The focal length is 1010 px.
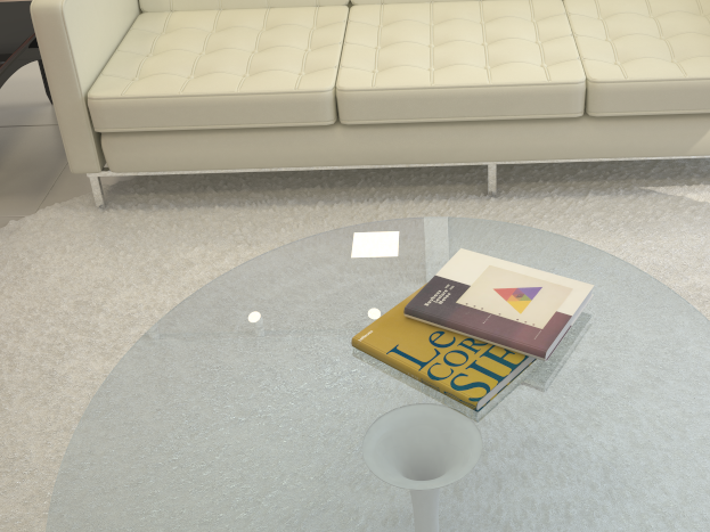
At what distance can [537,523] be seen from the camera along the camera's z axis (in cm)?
168

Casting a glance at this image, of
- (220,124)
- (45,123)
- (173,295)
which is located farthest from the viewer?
(45,123)

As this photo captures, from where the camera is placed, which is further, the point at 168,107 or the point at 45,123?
the point at 45,123

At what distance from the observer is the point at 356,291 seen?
7.46ft

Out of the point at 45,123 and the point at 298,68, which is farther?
the point at 45,123

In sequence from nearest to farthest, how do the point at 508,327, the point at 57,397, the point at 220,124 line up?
the point at 508,327 < the point at 57,397 < the point at 220,124

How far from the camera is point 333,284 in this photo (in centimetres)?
230

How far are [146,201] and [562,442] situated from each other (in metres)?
2.06

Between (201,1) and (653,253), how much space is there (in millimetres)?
1900

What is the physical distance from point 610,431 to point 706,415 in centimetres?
19

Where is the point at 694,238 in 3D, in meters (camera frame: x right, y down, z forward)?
(1.05, -0.08, 3.05)

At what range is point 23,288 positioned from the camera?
3094 mm

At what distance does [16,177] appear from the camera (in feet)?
12.2

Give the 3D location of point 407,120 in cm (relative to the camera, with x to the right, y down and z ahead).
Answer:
(16, -46, 315)

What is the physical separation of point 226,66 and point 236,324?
1.37 metres

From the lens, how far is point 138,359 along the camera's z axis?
213 cm

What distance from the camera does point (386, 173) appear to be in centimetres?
351

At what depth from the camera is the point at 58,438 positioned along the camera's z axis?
100 inches

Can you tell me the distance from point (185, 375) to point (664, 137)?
1.80 meters

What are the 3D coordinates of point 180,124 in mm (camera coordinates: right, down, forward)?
(-548, -447, 3208)

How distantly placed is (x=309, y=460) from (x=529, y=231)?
2.87 feet

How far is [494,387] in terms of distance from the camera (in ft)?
6.34

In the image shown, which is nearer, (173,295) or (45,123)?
(173,295)
